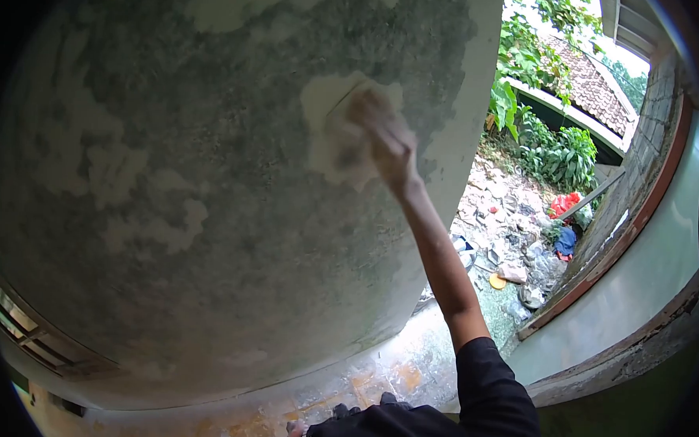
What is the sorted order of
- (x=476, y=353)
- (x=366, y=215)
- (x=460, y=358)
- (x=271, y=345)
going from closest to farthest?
(x=476, y=353) < (x=460, y=358) < (x=366, y=215) < (x=271, y=345)

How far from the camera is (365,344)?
1.256 metres

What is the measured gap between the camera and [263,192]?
0.345 m

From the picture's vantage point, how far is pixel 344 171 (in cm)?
38.8

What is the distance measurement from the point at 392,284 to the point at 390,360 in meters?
0.856

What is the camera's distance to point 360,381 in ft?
4.024

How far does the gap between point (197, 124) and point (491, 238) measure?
2.380 metres

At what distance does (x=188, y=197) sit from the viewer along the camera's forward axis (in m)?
0.284

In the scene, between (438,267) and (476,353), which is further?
(438,267)

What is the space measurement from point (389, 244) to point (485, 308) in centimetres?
145.6

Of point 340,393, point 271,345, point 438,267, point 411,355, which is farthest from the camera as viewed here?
point 411,355

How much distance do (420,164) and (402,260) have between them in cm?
33.3

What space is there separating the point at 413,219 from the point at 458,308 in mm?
164

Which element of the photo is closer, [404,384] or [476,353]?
[476,353]

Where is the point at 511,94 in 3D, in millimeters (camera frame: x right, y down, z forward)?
(2591, -2024, 2864)

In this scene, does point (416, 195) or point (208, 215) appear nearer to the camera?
point (208, 215)

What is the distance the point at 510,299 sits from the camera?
1.539m

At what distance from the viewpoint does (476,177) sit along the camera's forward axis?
2.720 metres

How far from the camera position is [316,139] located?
1.078 feet

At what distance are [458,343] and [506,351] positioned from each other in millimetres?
1497

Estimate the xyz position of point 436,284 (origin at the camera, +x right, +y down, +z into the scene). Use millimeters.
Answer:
(147, 110, 376)

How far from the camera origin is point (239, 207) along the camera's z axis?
1.125 feet

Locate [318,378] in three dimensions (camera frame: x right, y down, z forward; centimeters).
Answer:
(-18.8, 97.7, 123.4)
